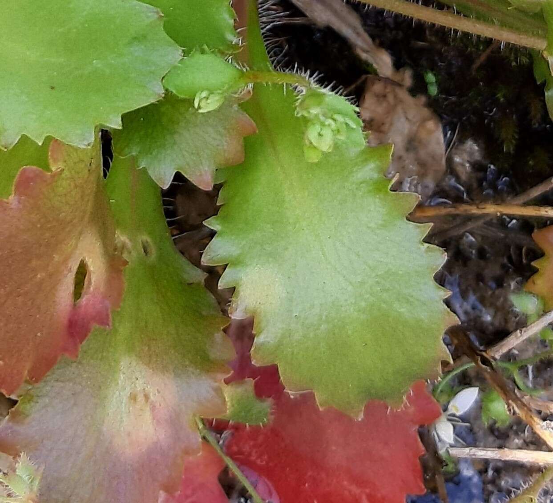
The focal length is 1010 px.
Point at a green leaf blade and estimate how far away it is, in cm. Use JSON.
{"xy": [327, 263], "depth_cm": 12.2}
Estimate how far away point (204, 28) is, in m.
0.118
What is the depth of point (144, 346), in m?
0.123
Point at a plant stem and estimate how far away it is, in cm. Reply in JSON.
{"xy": [276, 78], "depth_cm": 10.9}
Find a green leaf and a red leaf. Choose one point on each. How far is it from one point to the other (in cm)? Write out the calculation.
Green leaf: pixel (183, 139), depth ≈ 11.7 cm
Red leaf: pixel (331, 443), depth ≈ 13.5 cm
Difference in the image plane ≈ 4.3 cm
Depth difference = 13.5 − 11.7 = 1.8 cm
Straight-line distance = √(difference in the image plane² + depth difference²) = √(4.3² + 1.8²) = 4.7 cm
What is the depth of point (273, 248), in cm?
12.2
